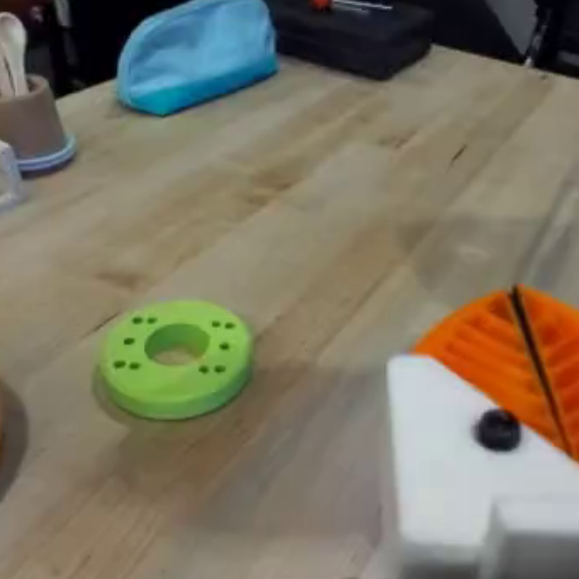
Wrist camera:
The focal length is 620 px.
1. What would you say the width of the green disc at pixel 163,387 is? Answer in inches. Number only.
3.4
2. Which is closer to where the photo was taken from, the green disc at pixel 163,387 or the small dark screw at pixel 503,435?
small dark screw
